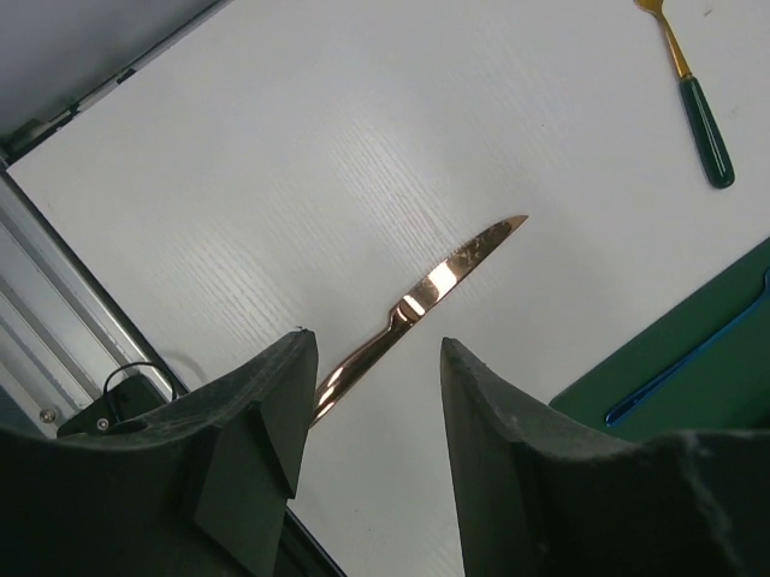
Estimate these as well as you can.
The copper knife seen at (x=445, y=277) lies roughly seven inches from the fingertips.
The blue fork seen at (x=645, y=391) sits eleven inches from the gripper's fingertips.
